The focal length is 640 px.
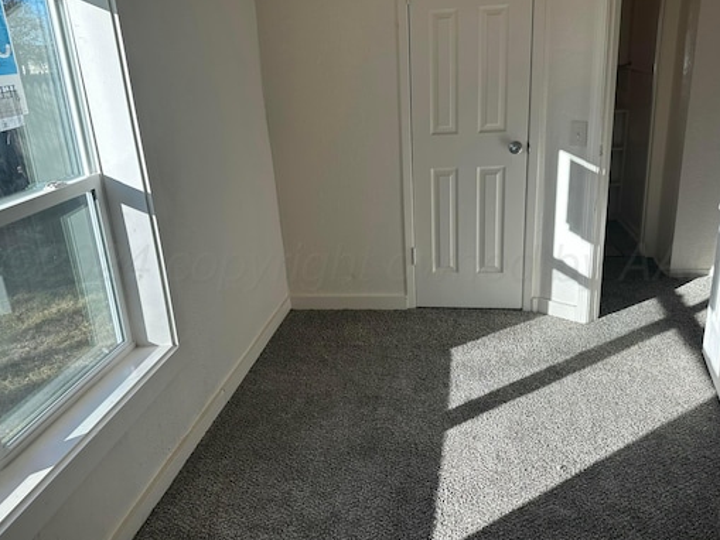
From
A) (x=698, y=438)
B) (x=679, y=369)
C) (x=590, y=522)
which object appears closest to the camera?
(x=590, y=522)

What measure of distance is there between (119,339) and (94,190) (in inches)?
21.0

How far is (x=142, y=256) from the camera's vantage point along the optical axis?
2223mm

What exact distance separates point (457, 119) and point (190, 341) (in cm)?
175

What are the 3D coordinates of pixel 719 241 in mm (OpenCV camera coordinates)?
(1501, -121, 2686)

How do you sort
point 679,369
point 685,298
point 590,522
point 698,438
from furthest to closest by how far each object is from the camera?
point 685,298, point 679,369, point 698,438, point 590,522

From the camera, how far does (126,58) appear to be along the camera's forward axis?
2.04m

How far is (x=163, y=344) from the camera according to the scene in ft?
7.64

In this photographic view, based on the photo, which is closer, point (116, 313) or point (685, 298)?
point (116, 313)

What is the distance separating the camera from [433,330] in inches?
133

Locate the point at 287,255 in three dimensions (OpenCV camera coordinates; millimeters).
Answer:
(-415, -85, 3706)

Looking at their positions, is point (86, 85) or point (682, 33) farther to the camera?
point (682, 33)

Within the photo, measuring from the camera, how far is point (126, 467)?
2048 mm

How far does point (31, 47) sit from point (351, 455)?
1.71 m

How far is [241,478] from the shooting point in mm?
2309

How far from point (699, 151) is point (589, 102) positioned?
41.5 inches

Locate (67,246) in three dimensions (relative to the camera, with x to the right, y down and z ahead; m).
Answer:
(-0.90, -0.07, 1.99)

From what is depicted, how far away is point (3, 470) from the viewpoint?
167 centimetres

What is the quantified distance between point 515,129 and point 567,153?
0.29 meters

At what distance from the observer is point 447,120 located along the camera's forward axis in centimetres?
330

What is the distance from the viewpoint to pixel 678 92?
3769mm

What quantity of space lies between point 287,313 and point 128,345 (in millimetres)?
1483

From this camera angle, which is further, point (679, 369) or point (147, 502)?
point (679, 369)
